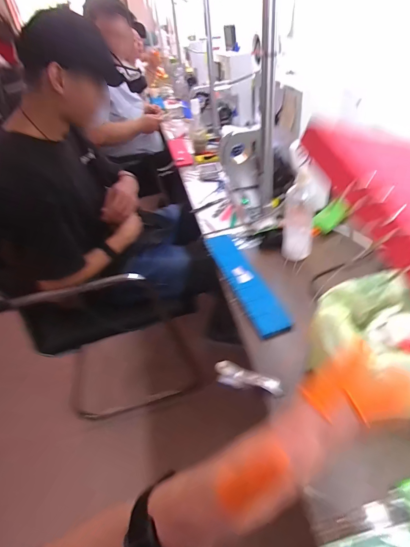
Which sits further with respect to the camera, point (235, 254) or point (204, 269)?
point (204, 269)

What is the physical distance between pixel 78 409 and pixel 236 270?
3.146ft

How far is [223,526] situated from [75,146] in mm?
886

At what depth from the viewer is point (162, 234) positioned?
1.159m

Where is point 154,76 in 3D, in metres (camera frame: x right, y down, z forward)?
(-0.363, -1.424, 2.239)

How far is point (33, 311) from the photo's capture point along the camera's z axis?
2.714 feet

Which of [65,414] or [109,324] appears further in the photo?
[65,414]

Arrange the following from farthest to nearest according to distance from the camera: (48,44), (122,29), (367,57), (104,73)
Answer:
(122,29) > (367,57) > (104,73) > (48,44)

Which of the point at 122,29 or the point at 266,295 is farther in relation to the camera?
the point at 122,29

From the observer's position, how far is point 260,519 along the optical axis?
0.256 meters

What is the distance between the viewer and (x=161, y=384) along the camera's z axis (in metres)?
1.300

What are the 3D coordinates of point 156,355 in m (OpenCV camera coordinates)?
(-0.192, 0.325, 1.297)

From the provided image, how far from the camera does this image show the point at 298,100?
70.6 cm

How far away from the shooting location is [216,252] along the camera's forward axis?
78.6 centimetres

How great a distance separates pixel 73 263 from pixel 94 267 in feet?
1.640

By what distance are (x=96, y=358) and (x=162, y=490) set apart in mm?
1042

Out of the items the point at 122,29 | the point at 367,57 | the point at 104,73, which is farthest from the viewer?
the point at 122,29

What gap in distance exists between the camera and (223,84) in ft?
2.854

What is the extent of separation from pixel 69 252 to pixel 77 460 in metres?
1.130

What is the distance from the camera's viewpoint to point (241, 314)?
0.647 metres

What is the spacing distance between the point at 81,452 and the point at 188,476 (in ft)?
5.492

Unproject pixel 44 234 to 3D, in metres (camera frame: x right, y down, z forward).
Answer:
(-0.506, -0.124, 1.017)

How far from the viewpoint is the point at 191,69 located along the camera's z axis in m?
2.077
